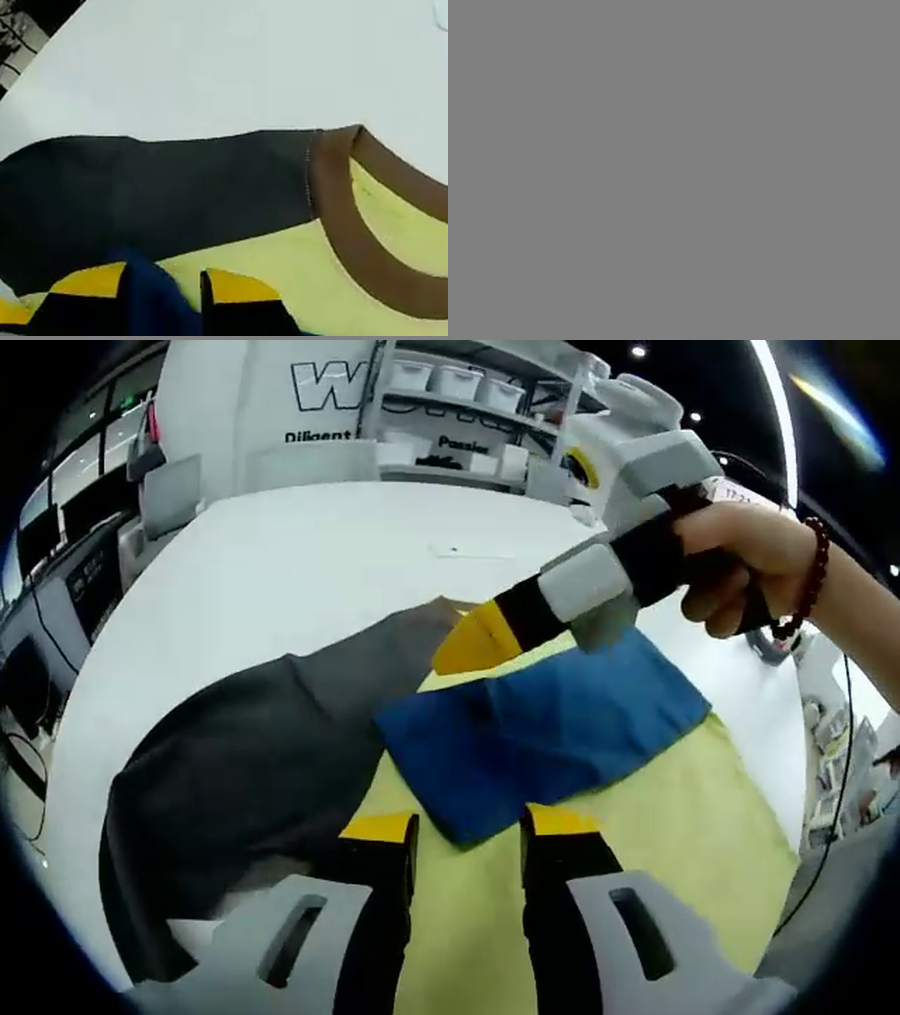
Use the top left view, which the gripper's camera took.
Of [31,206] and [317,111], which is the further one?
[31,206]

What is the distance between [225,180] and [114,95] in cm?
13.7

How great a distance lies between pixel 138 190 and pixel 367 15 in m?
0.208

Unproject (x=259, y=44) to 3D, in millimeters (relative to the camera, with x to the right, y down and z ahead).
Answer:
(29, -90, 214)

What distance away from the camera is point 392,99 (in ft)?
0.524

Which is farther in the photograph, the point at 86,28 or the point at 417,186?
the point at 86,28

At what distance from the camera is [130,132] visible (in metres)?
0.214

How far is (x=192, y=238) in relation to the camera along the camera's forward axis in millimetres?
157

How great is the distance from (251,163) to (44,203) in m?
0.154

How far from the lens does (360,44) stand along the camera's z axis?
0.605 feet

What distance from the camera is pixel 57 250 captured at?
17.9 centimetres

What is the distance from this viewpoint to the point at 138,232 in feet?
0.556

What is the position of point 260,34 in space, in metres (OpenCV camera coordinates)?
(0.031, -0.101, 0.218)

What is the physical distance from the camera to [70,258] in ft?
0.570

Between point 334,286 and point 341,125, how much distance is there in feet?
0.284

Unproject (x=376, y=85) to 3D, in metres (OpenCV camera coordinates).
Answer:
(0.096, -0.047, 0.167)

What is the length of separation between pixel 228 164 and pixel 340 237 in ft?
0.244

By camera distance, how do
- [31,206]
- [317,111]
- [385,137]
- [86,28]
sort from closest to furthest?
[385,137] → [317,111] → [31,206] → [86,28]

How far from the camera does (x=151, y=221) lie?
17.1 cm

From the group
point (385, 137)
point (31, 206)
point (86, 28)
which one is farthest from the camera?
point (86, 28)

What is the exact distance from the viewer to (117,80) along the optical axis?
0.821 ft
